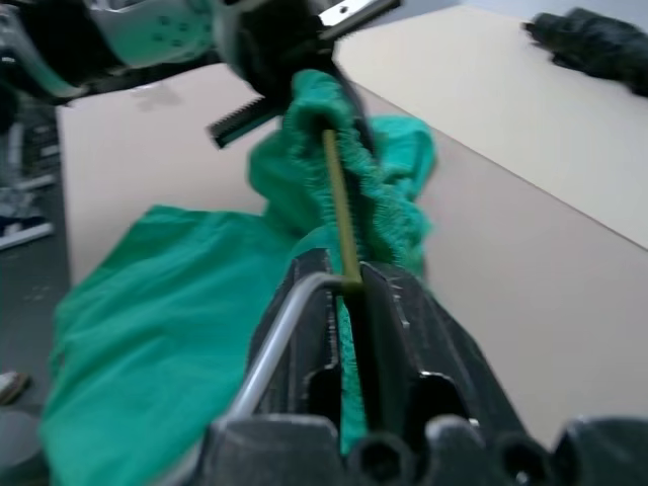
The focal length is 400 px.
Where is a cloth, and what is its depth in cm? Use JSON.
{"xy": [154, 331], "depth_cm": 25.6}
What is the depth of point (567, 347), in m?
0.236
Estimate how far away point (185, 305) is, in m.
0.271
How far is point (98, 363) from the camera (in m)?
0.242
